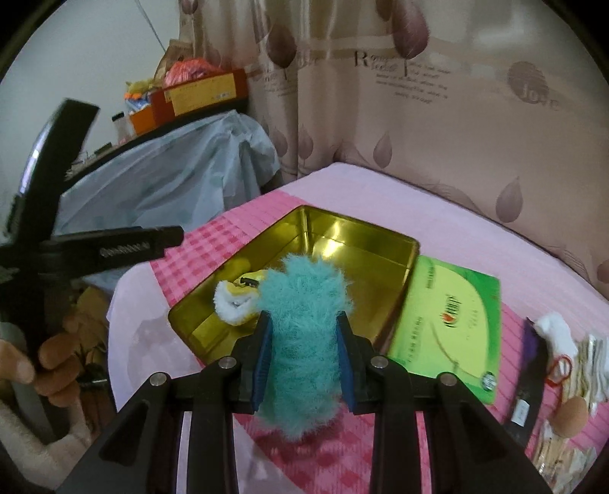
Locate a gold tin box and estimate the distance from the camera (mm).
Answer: (x=343, y=243), 325 millimeters
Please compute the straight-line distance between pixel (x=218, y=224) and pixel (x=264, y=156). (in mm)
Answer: 517
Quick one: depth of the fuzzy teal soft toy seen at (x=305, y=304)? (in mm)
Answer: 118
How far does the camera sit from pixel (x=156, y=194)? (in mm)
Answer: 652
